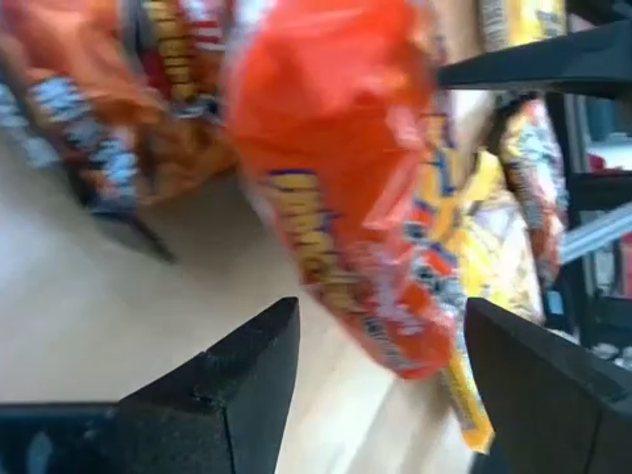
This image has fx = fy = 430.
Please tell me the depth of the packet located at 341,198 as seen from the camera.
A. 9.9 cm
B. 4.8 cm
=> A
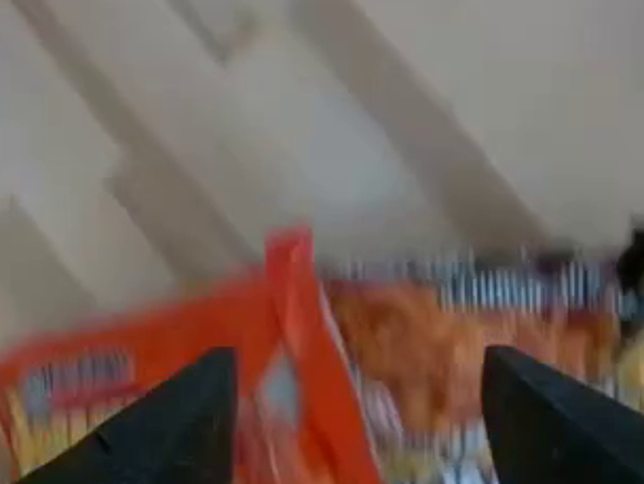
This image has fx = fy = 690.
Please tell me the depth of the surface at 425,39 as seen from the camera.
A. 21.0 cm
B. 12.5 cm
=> A
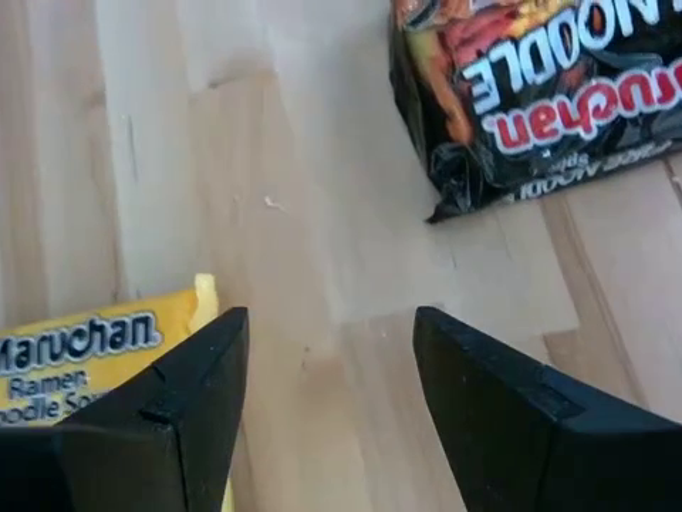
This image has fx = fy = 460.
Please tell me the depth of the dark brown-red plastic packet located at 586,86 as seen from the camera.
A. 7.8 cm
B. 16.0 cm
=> B
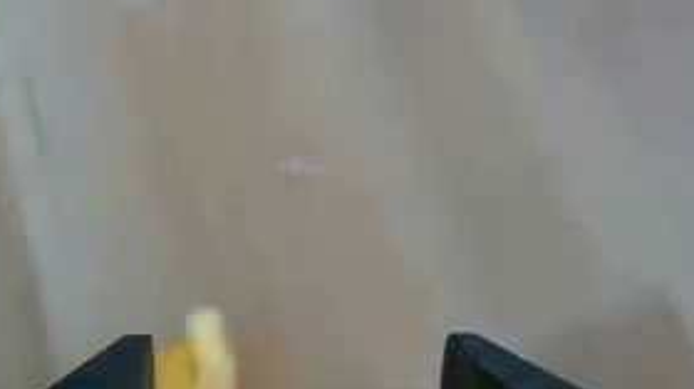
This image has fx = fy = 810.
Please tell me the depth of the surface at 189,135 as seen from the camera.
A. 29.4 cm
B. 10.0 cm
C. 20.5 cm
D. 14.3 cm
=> C
